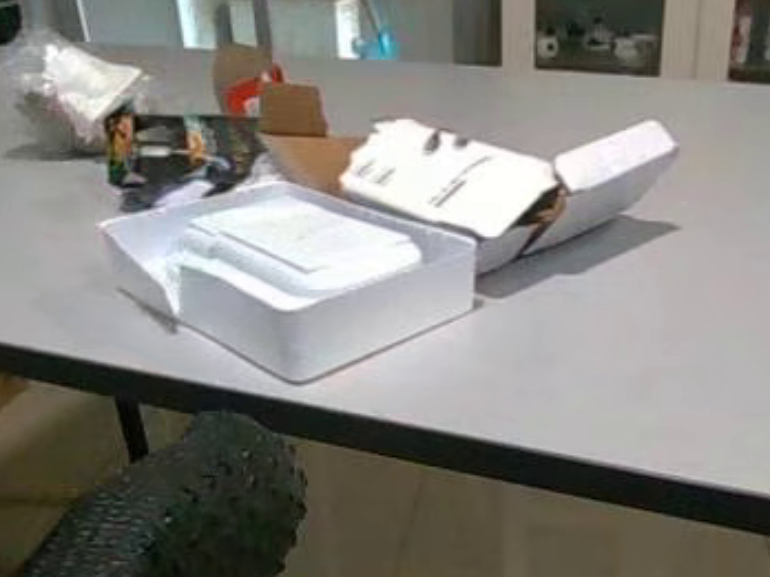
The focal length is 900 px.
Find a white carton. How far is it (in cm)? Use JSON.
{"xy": [302, 343], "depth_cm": 33.8}
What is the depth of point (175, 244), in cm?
41.5
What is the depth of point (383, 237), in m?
0.404
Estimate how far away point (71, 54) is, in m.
0.577
